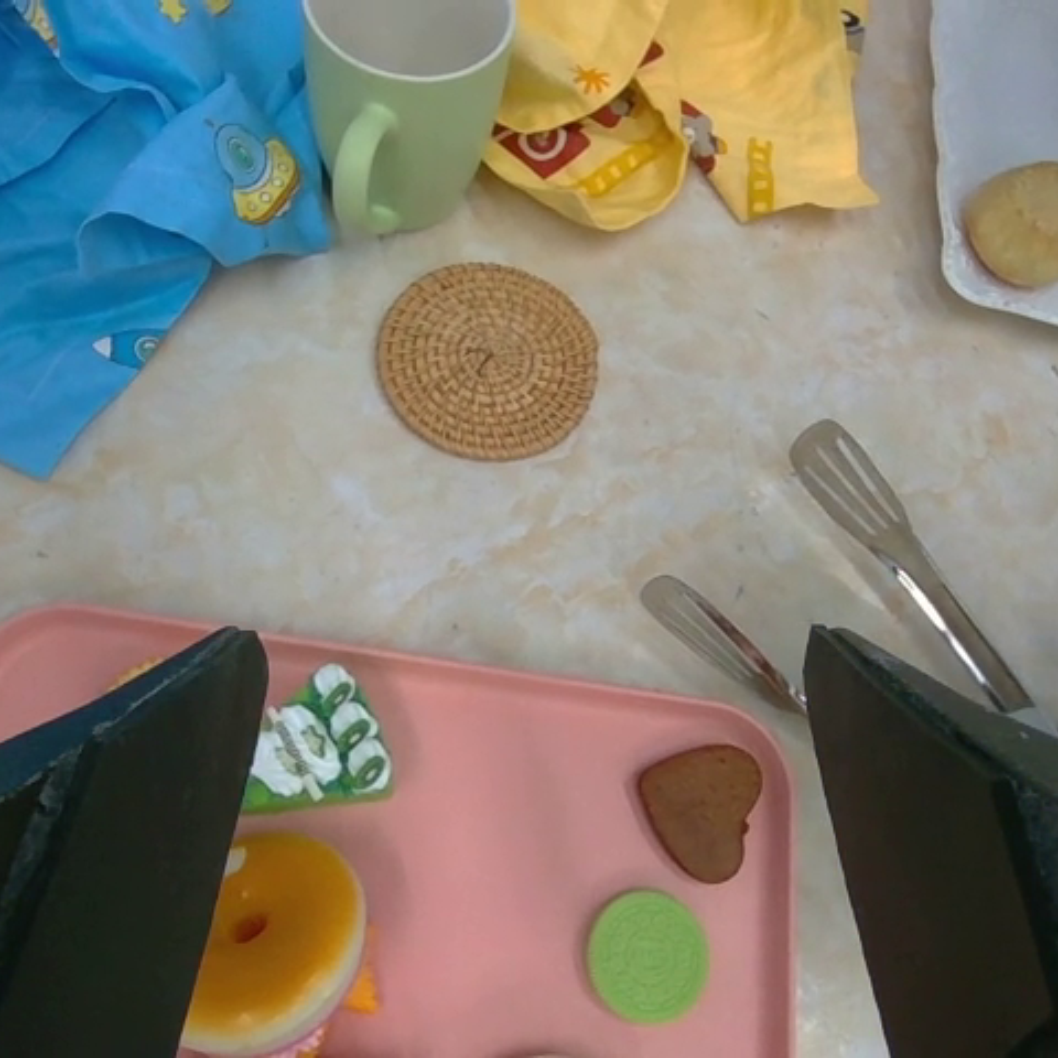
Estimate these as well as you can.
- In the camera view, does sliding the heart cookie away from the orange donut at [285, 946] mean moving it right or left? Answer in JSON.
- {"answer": "right"}
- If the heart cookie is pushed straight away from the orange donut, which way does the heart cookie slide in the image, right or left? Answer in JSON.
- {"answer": "right"}
